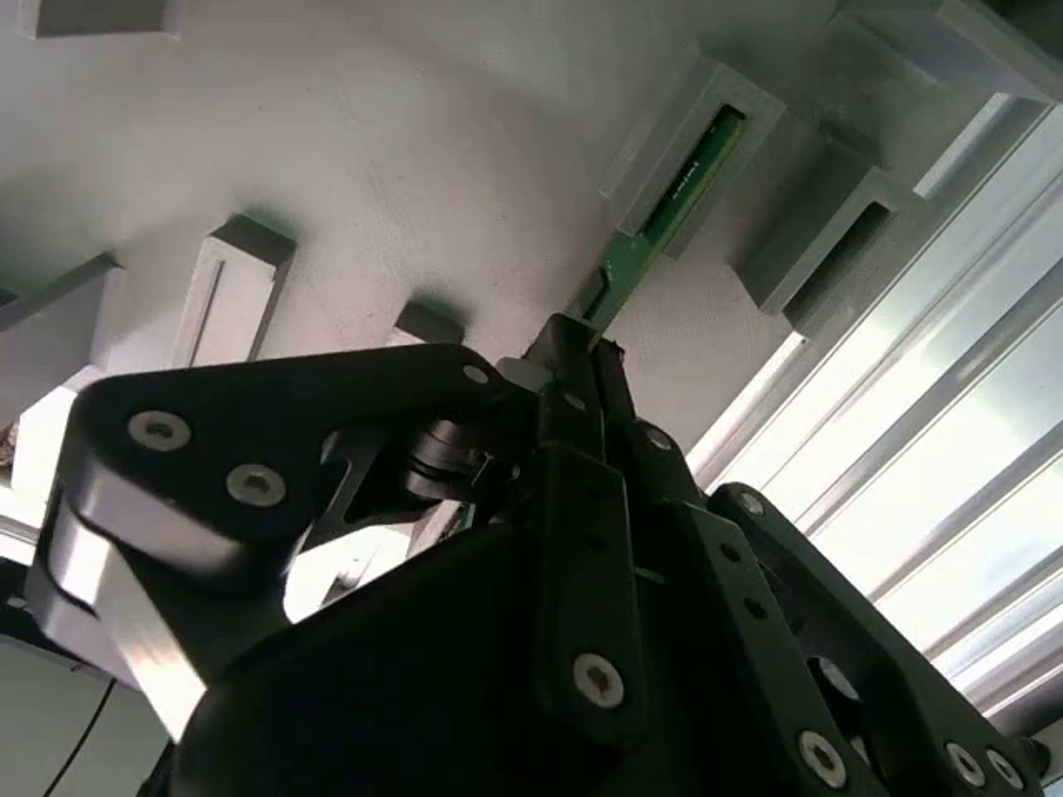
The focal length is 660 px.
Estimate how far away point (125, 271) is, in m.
0.17
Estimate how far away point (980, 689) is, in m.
0.25
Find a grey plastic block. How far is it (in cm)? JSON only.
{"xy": [648, 165], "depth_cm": 13.3}
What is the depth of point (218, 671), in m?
0.06
